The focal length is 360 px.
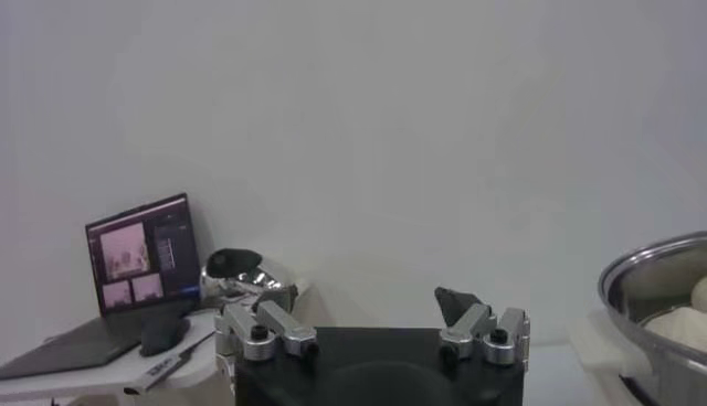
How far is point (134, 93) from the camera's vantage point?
899 millimetres

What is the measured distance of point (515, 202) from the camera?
2.112 ft

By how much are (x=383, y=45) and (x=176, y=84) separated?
507 millimetres

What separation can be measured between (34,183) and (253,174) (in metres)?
0.762

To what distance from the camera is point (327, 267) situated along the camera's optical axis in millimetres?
779

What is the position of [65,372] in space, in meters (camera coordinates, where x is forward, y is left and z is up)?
(0.638, 0.514, -0.298)

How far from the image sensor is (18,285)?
114.7 centimetres

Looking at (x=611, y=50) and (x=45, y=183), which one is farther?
(x=45, y=183)

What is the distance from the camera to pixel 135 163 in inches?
36.38

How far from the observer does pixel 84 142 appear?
976 mm

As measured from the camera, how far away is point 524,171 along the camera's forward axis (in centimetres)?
63.3

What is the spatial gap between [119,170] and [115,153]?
4.5 cm

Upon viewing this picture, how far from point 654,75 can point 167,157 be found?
98.3 cm

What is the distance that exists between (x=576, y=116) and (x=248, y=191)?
659 millimetres

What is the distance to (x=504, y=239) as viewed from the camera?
657 millimetres

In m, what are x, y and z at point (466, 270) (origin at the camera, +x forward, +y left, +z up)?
(0.685, -0.210, -0.125)

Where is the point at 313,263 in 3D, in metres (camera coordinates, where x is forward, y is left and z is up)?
(0.789, 0.091, -0.127)

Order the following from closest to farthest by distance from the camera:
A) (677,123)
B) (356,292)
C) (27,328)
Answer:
(677,123), (356,292), (27,328)

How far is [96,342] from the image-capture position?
0.728 metres

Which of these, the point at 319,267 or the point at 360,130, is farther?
the point at 319,267

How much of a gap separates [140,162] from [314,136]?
490mm

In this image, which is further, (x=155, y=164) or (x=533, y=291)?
(x=155, y=164)

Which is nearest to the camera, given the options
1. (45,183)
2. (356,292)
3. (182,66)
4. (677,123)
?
(677,123)
